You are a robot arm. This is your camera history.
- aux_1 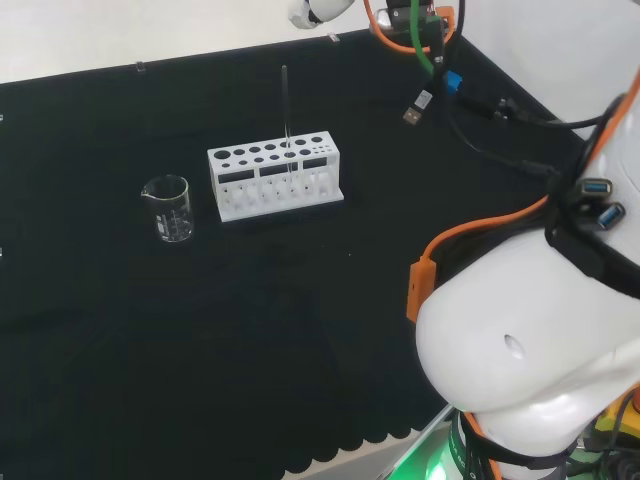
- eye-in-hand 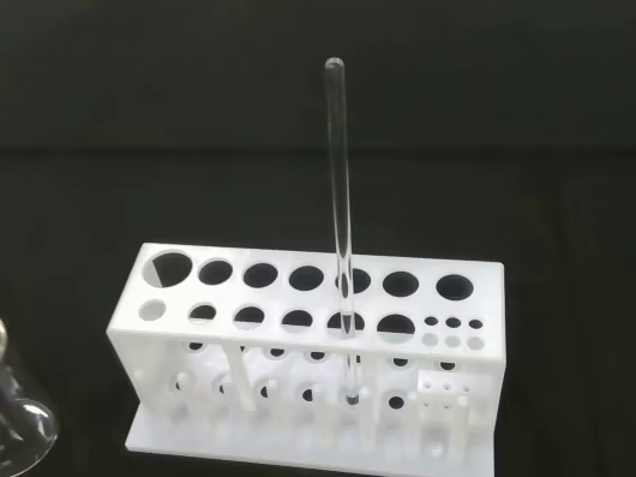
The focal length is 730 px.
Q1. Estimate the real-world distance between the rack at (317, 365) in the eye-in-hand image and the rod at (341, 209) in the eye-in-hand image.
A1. 16.5 cm

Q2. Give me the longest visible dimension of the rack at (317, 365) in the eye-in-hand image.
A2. 22.5 cm

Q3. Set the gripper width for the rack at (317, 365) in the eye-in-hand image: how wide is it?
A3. 13.2 cm

